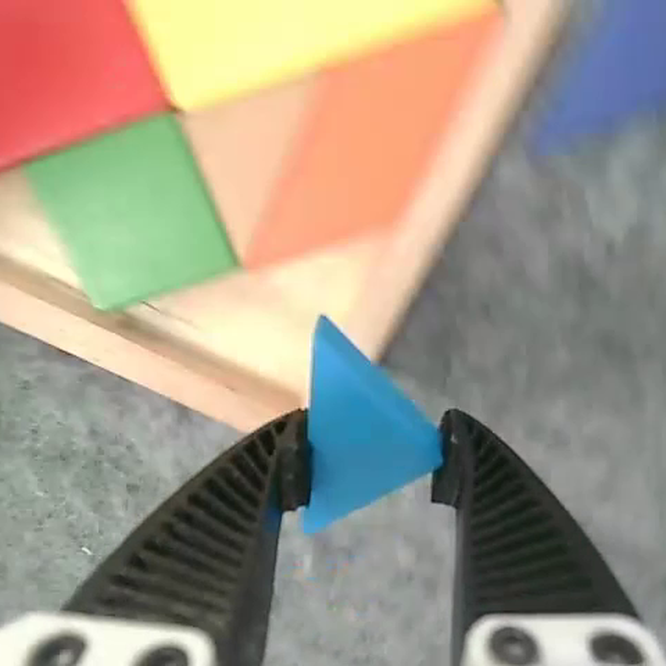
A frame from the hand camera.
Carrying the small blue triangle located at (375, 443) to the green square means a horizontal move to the left in the frame.
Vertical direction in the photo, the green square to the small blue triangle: down.
